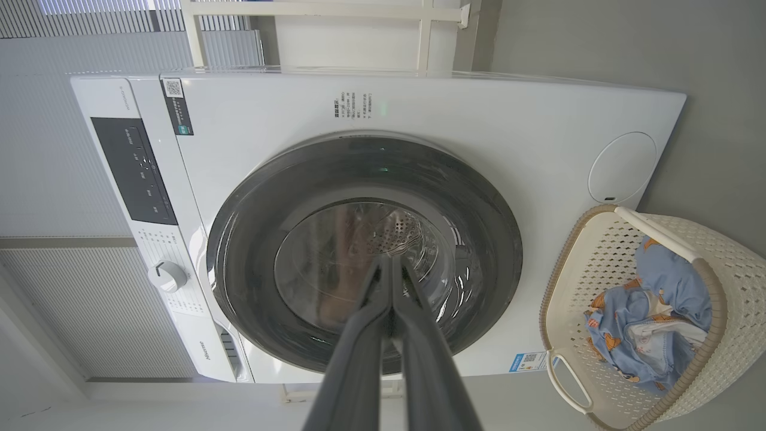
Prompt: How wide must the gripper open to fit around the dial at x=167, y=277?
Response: roughly 5.3 centimeters

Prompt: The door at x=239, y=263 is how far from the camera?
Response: roughly 40.9 centimeters

